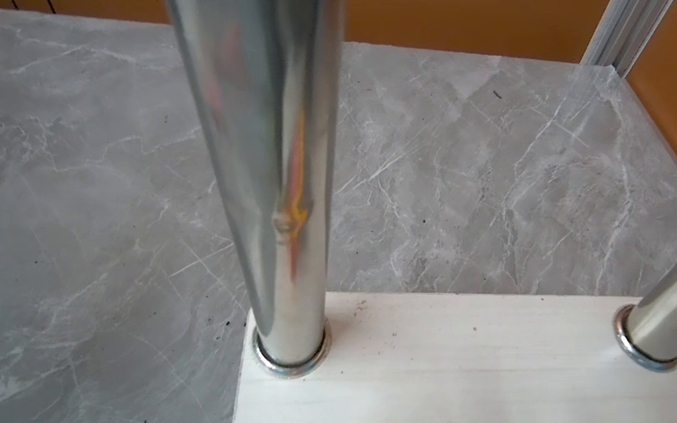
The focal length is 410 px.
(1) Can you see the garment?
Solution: No
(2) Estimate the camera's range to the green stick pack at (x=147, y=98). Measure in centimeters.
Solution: I can't spot any green stick pack.
(3) Give me the range from the camera to the shelf at (x=513, y=398). Measure in centimeters.
Solution: Looks like 15 cm.
